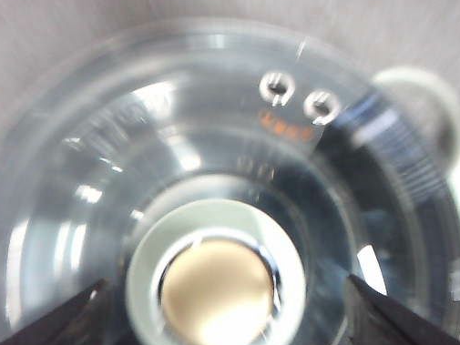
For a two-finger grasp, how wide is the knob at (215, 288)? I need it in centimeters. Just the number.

4

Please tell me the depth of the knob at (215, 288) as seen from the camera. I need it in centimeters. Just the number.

14

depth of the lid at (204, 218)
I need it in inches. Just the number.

6

